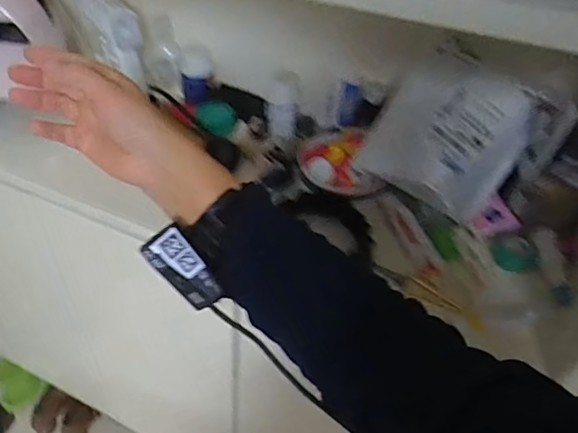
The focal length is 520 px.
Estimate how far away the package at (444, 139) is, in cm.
65.0
